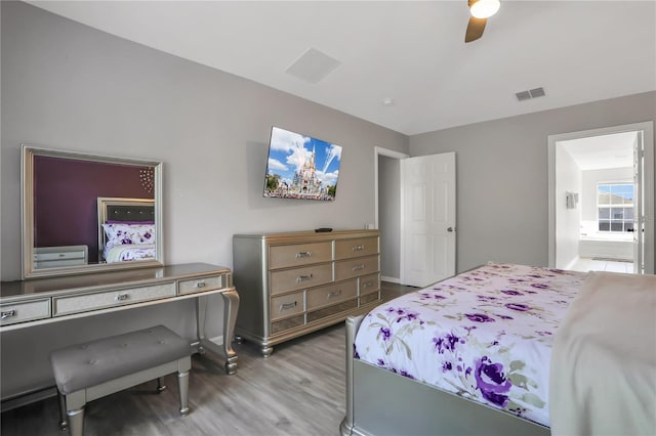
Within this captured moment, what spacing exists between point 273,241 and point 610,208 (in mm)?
10083

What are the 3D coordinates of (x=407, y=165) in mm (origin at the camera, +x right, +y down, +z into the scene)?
(1326, -881, 5289)

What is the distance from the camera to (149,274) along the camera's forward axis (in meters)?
2.15

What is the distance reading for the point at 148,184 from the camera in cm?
252

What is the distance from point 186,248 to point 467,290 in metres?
2.22

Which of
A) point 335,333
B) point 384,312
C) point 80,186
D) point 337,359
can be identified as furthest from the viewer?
point 335,333

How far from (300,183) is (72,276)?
2.12 meters

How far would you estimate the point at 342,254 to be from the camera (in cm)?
339

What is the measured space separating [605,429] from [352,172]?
3716 mm

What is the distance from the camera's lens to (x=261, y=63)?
3047 mm

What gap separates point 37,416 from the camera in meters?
1.90

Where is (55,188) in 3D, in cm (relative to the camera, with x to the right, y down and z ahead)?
(-181, -19, 211)

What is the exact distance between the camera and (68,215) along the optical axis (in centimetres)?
215

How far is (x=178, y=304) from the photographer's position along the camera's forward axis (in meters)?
2.67

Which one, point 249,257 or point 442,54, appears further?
point 442,54

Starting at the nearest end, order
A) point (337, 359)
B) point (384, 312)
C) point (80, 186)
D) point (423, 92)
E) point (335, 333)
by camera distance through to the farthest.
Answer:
point (384, 312) → point (80, 186) → point (337, 359) → point (335, 333) → point (423, 92)

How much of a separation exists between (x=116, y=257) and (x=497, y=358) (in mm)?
2488

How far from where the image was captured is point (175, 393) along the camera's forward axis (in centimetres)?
215

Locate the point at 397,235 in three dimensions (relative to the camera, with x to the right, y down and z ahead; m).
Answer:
(1.20, 0.31, 5.49)

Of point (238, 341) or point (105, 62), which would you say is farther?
point (238, 341)

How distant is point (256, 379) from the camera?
2324 mm

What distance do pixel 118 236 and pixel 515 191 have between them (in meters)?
4.69

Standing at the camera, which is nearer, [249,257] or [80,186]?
[80,186]
